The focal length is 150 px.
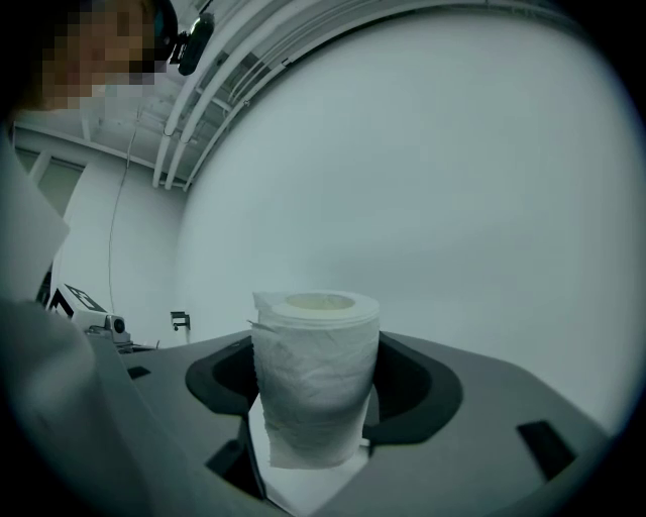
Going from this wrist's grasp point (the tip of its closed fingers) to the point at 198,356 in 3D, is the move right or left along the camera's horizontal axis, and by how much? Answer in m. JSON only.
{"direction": "left", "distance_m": 0.051}

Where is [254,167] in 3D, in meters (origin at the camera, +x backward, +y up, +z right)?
(-0.491, 0.328, -0.248)

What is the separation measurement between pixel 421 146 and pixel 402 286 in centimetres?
23.0

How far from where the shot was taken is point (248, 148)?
1.907 feet

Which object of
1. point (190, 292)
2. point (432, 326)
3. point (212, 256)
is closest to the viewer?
point (432, 326)

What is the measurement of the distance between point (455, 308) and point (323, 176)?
32.1 centimetres

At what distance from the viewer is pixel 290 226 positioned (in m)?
0.326

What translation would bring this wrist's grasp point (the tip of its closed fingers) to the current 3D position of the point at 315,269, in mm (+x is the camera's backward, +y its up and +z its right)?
(-165, 29, -5)

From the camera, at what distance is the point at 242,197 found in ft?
1.616

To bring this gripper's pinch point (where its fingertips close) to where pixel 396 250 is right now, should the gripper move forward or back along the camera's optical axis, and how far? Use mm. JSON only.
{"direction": "forward", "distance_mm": 95}

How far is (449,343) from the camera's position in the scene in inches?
5.62

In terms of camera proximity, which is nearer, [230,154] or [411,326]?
[411,326]

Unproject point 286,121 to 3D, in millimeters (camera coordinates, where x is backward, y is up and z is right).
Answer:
(-447, 494, -132)

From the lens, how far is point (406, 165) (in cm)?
20.7

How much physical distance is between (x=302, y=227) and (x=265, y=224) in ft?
0.428

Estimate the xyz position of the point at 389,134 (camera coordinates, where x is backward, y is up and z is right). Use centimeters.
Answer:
(-22.9, 22.8, 12.7)

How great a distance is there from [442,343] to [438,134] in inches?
12.65

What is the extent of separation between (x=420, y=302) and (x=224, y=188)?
868 mm

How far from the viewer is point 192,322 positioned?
0.684 metres

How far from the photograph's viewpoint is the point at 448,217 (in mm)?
167

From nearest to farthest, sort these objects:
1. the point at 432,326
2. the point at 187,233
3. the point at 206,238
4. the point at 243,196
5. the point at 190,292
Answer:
the point at 432,326
the point at 243,196
the point at 206,238
the point at 190,292
the point at 187,233

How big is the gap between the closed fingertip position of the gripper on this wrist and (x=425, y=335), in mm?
160

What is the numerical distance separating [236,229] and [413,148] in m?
0.526

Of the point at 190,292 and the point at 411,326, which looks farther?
the point at 190,292

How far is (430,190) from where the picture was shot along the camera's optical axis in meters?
0.184

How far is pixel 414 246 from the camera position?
189mm
